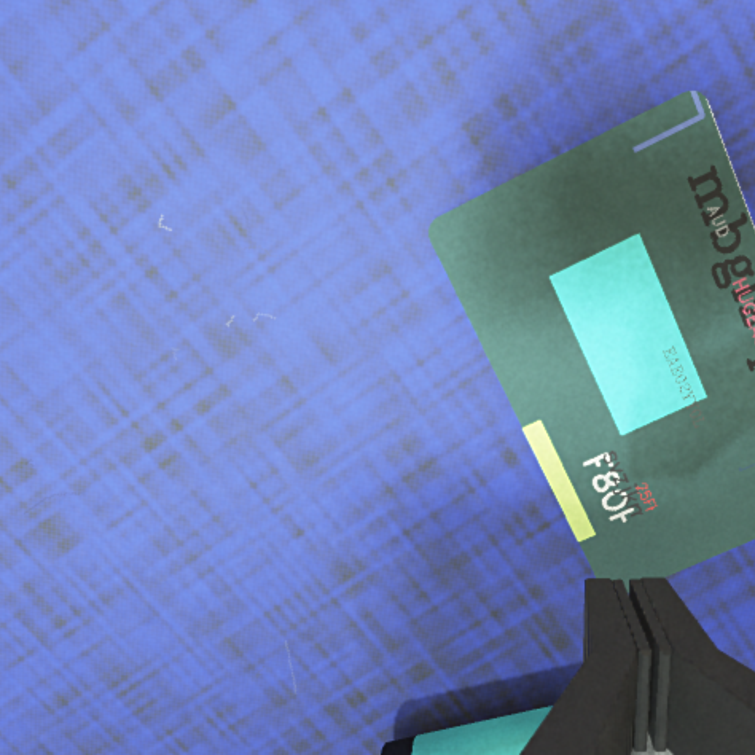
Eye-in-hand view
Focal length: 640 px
alignment move for the card at (x=645, y=344) (metres)? A rough figure will do. Leave out the unit. Count left and down as positive.
Answer: (-0.01, -0.04)
My fingers need to get to the spot at (x=543, y=158). Left or right, up or down, forward or back, by how much each (metres)? A rough figure will do. Leave out the unit. Positive means left and down and forward.
Answer: (+0.01, -0.07, +0.03)
Determine the vertical component, in the gripper camera image, of the spot at (x=657, y=10)'s offset from the gripper's pointing line. Report lengths in metres. A rough figure will do. Leave out the unit. Positive means down.
Answer: -0.10
How far does the hand need to go straight ahead to be even with the card at (x=645, y=344) (metres)? A rough figure will do. Leave out the unit.
Answer: 0.03
Determine if the end effector, advanced 0.08 meters along its pointing direction, would still be short of the spot at (x=657, y=10). (yes/no)
Answer: No.
